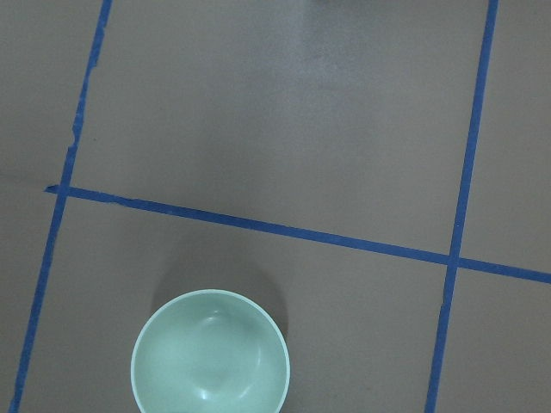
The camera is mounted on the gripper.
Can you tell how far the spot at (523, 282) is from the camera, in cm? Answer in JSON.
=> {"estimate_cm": 39.7}
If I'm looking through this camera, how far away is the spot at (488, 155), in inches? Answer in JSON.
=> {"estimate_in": 16.0}
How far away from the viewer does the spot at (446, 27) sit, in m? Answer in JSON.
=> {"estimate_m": 0.415}
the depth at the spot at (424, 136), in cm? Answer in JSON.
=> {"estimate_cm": 40.7}
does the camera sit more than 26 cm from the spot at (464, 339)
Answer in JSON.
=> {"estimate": true}
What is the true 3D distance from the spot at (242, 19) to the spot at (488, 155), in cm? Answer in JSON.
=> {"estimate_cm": 29.0}
